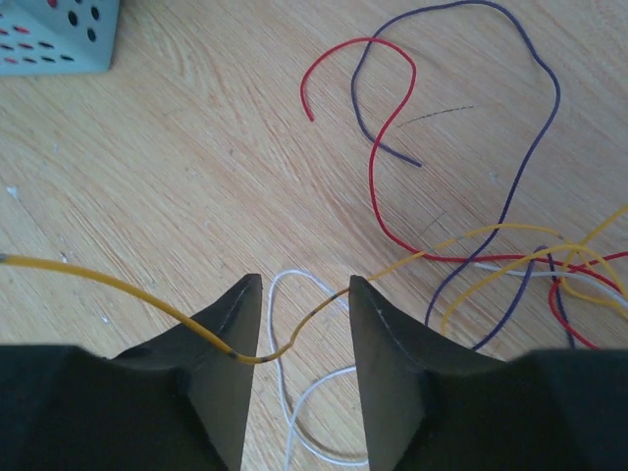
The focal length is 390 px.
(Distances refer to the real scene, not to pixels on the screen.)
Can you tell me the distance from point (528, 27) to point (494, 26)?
0.018 metres

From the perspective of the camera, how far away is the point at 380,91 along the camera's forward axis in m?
0.224

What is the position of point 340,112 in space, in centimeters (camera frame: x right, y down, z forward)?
(1.4, -7.4, 22.7)

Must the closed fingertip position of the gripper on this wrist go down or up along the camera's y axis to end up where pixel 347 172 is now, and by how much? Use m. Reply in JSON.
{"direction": "up", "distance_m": 0.055}

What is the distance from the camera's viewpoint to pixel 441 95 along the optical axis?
0.216m

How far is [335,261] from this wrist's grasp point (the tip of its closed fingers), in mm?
68

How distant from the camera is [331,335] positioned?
209 mm

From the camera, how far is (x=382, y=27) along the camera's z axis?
228mm

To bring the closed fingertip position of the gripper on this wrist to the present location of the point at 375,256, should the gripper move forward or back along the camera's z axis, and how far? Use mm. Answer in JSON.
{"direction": "forward", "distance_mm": 61}

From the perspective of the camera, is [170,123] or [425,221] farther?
[170,123]

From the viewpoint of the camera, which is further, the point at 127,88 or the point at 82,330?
the point at 127,88

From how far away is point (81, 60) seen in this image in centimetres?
25.0

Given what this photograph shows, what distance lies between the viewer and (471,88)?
0.697 feet

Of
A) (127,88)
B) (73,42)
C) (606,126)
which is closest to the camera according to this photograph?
(606,126)

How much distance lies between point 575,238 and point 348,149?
0.126 metres

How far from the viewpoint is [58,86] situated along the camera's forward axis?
0.275 meters

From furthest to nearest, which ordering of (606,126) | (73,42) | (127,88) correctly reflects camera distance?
(127,88) > (73,42) > (606,126)

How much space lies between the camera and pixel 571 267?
18.9cm

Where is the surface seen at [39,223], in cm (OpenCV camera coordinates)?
(-18.9, -1.0, 26.1)

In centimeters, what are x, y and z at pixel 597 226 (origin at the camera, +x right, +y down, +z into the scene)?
(13.9, -0.6, 18.9)

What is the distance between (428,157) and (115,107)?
21.1 centimetres

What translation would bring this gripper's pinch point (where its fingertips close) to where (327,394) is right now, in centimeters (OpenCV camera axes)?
(1.2, 6.6, 5.6)

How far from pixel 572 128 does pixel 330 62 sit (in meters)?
0.139

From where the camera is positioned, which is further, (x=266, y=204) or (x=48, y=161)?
(x=48, y=161)

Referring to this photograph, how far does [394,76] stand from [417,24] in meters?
0.035

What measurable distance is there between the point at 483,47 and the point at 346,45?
0.078 metres

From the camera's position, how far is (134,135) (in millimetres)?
255
